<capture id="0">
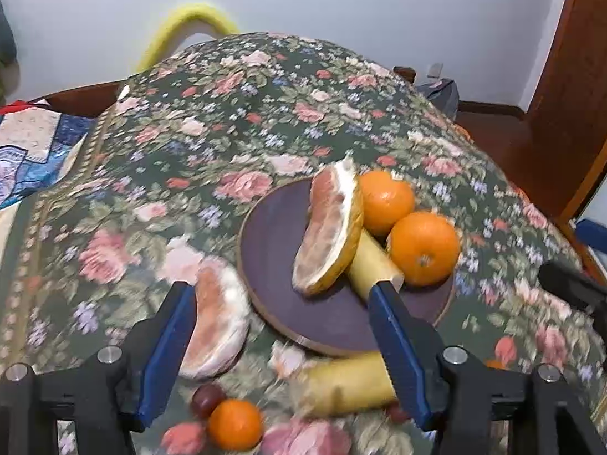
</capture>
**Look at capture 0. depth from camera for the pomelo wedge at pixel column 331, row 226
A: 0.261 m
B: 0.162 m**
A: 0.261 m

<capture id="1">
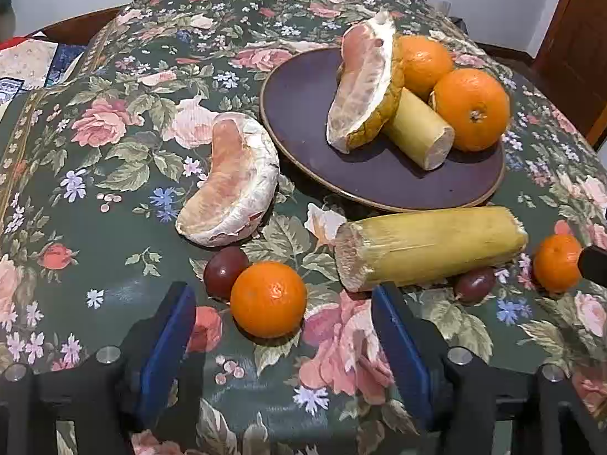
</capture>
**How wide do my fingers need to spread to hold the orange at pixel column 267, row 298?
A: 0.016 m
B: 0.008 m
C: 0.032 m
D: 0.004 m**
C: 0.032 m

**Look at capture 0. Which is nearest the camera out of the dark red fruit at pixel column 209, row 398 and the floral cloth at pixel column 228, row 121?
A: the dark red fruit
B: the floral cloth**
A: the dark red fruit

